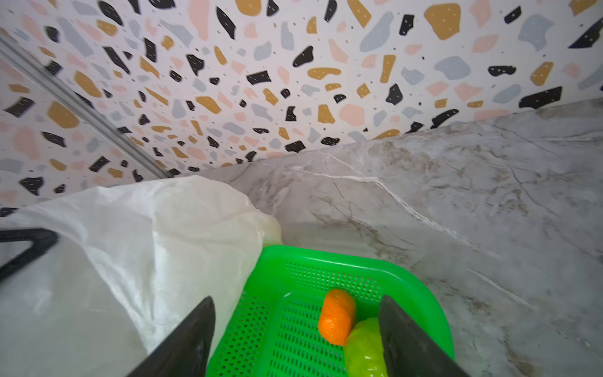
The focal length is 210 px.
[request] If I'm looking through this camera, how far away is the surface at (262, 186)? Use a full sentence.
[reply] From the viewpoint of this photo, the surface at (262, 186) is 21.6 inches away.
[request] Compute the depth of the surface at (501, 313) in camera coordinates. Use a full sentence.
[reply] The distance from the camera to the surface at (501, 313) is 10.0 inches.
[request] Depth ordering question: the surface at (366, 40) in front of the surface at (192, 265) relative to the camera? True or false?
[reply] False
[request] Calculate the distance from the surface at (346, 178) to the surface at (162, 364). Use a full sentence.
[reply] A string stretched from the surface at (346, 178) to the surface at (162, 364) would measure 16.9 inches.
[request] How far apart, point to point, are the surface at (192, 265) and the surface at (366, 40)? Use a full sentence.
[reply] The real-world distance between the surface at (192, 265) and the surface at (366, 40) is approximately 16.6 inches.
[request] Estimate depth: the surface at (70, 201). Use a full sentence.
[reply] The camera is separated from the surface at (70, 201) by 8.7 inches.
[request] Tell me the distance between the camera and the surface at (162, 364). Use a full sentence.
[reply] Seen from the camera, the surface at (162, 364) lies at a depth of 2.4 inches.
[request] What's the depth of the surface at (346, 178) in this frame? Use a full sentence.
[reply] Along the camera's viewing axis, the surface at (346, 178) is 18.0 inches out.
